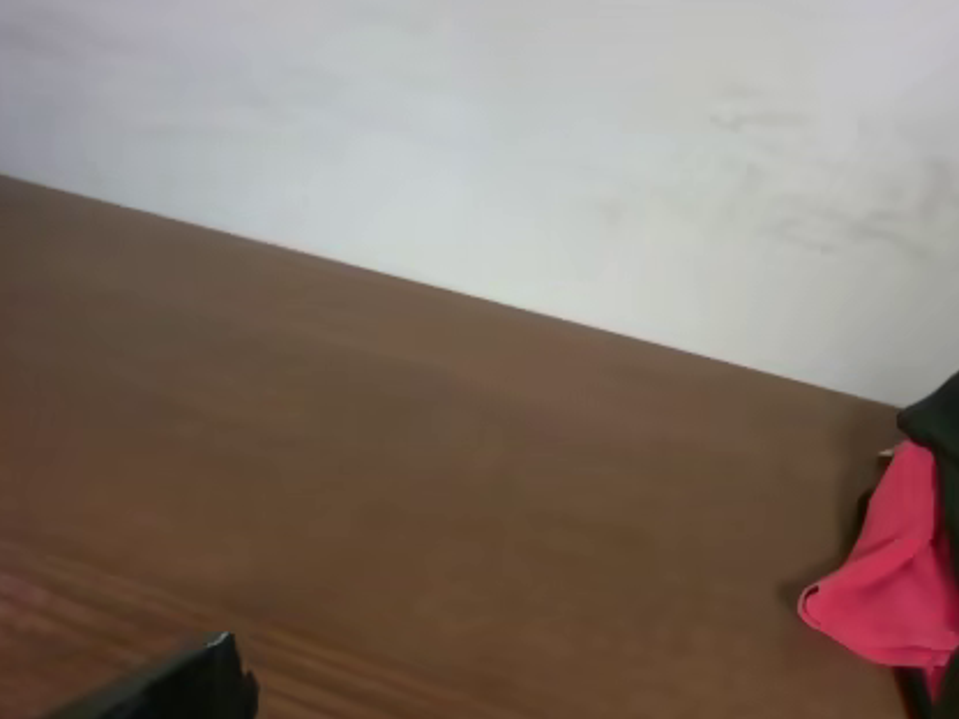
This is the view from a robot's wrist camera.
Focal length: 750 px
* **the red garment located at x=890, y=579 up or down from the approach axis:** down
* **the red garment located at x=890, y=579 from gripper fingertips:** 0.332 m
